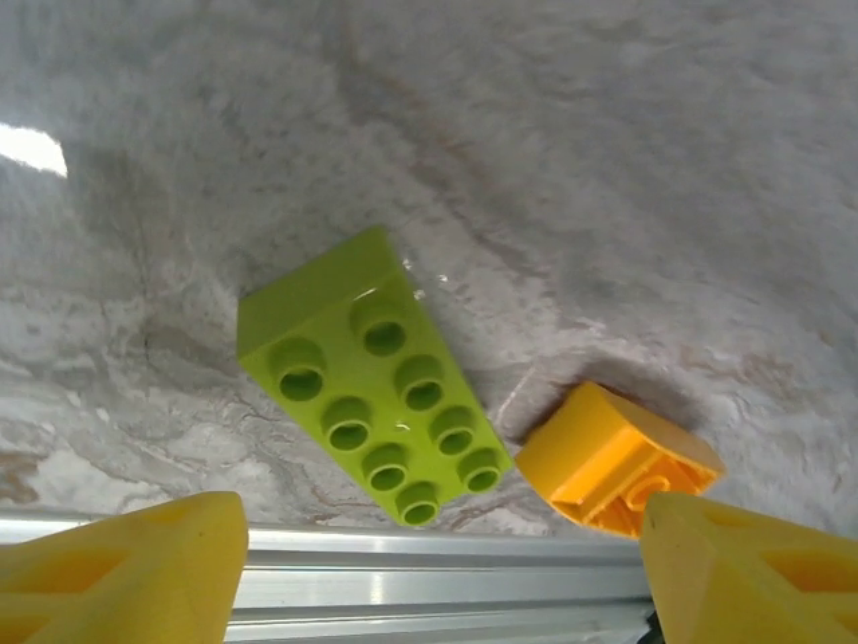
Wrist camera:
Q: Find which of the lime green lego and the aluminium rail lies farther from the camera.
A: The aluminium rail.
Q: Would the lime green lego make it through a 14 millimeters-wide passage?
A: No.
